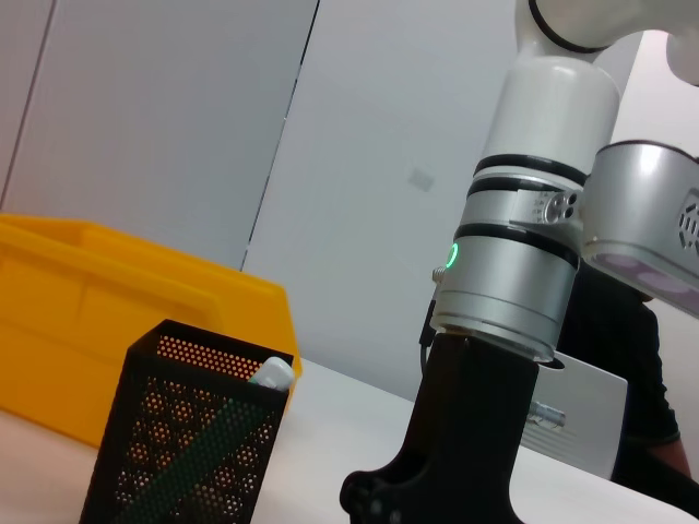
- what is distance of the yellow trash can at (87, 328) to the camera
Tell me briefly.
- About 42.2 centimeters.
- I want to know how far the point at (289, 419) is from the camera. Tell me briefly.
- That's 59.4 centimeters.
- i need the depth for the point at (626, 388)
Tell me briefly.
- Around 147.2 centimeters.
- Distance of the point at (73, 320) from the lens? Tell me briefly.
- Roughly 42.3 centimeters from the viewpoint.
- What distance is the point at (695, 411) from the camera at? Tell me briefly.
- About 193.6 centimeters.
- Which one is more distant from the lens: the point at (225, 209) or the point at (55, 179)? Tell me briefly.
- Probably the point at (225, 209).
- what depth is the point at (51, 498) at
Tell me briefly.
- Roughly 35.9 centimeters from the viewpoint.
